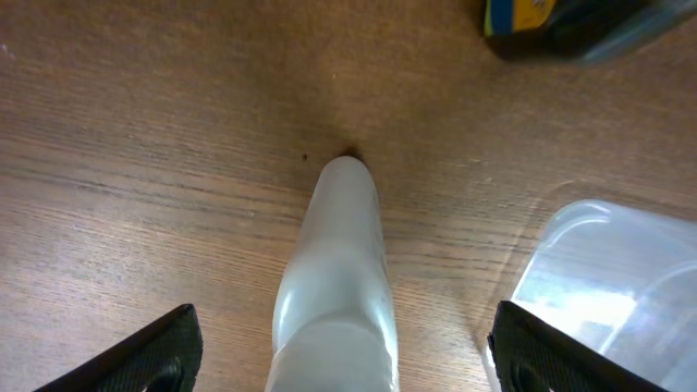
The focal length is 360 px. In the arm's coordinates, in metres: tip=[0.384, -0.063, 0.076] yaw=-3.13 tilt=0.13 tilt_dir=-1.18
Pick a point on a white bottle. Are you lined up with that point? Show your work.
White bottle: pixel (334, 331)
Going straight down, the gripper lands at: (356, 207)
Gap right in the image: about -0.002 m
Gap up in the image: about 0.013 m (measured parallel to the ground, though from here the point appears below the landing spot)
Image right, in the arm's axes = (cos(yaw), sin(yaw)) = (cos(-3.13), sin(-3.13)) = (-1.000, -0.012)
Image up, in the arm's axes = (-sin(yaw), cos(yaw)) = (0.012, -1.000)
Move = gap right * image right + gap up * image up = -0.002 * (-1.000, -0.012) + 0.013 * (0.012, -1.000) = (0.002, -0.013) m
Goal = tip + move = (0.384, -0.063) + (0.002, -0.013) = (0.386, -0.076) m
Distance to move = sqrt(0.002^2 + (-0.013)^2) = 0.013 m
Lined up (within 0.02 m)? 0.013 < 0.02, so yes
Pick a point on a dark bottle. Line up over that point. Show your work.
Dark bottle: pixel (562, 31)
Going straight down, the gripper lands at: (356, 207)
Gap right in the image: about 0.056 m
Gap up in the image: about 0.075 m
Image right, in the arm's axes = (cos(yaw), sin(yaw)) = (cos(-3.13), sin(-3.13)) = (-1.000, -0.012)
Image up, in the arm's axes = (-sin(yaw), cos(yaw)) = (0.012, -1.000)
Move = gap right * image right + gap up * image up = 0.056 * (-1.000, -0.012) + 0.075 * (0.012, -1.000) = (-0.055, -0.076) m
Goal = tip + move = (0.384, -0.063) + (-0.055, -0.076) = (0.329, -0.139) m
Distance to move = sqrt((-0.055)^2 + (-0.076)^2) = 0.094 m
Lined up to begin with (within 0.02 m)? 0.094 >= 0.02, so no
